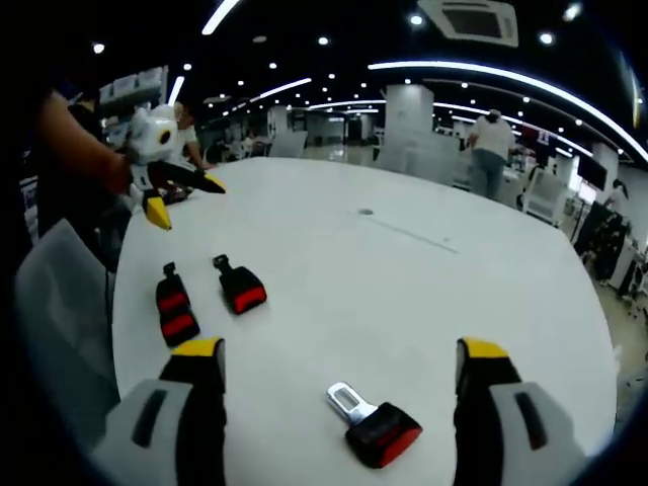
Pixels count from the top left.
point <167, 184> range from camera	27 centimeters
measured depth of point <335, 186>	76 centimeters
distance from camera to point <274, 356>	20 centimeters
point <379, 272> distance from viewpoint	34 centimeters
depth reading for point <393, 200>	64 centimeters
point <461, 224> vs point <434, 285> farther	point <461, 224>
